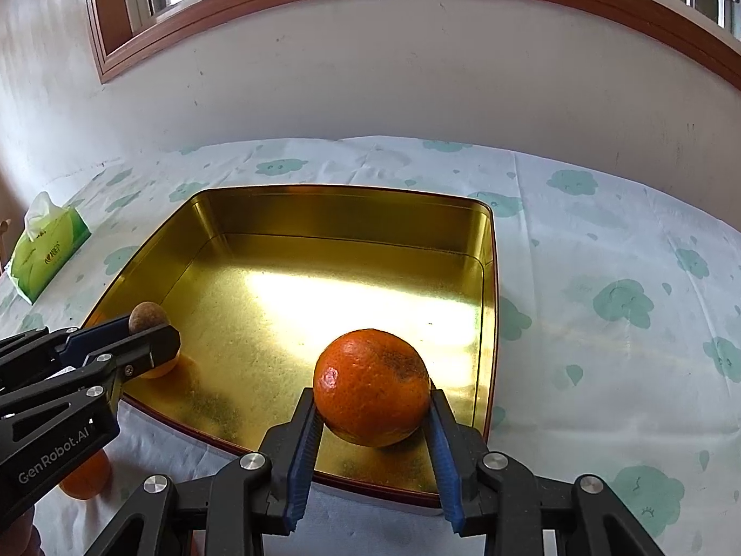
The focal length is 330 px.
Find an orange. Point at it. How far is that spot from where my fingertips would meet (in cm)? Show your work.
Where the fingertips would meet: pixel (375, 405), depth ~ 12.9 cm
Orange: pixel (372, 386), depth ~ 9.8 cm
Forward = object depth - fingertip depth = 9.8 - 12.9 = -3.1 cm
Right of the fingertips ~ -0.1 cm
Down from the fingertips ~ -1.5 cm
Distance = sqrt(forward**2 + right**2 + down**2) = sqrt((-3.1)**2 + (-0.1)**2 + (-1.5)**2) = 3.4 cm
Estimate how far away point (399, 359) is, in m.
0.104
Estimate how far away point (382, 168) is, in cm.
33.1
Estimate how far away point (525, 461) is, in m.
0.140
